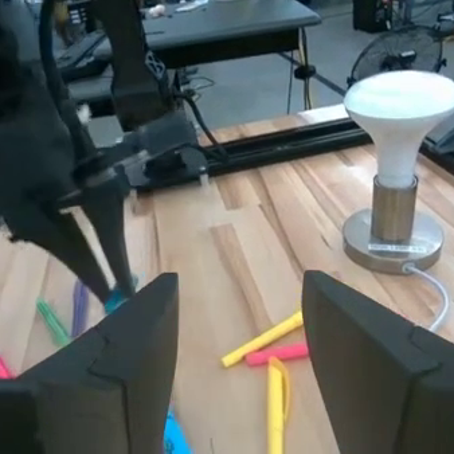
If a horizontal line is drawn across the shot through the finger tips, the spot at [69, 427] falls below it.
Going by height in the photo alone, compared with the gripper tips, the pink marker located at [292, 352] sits lower.
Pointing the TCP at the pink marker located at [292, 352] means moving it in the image down.
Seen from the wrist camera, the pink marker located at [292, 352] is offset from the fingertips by 6.2cm right.
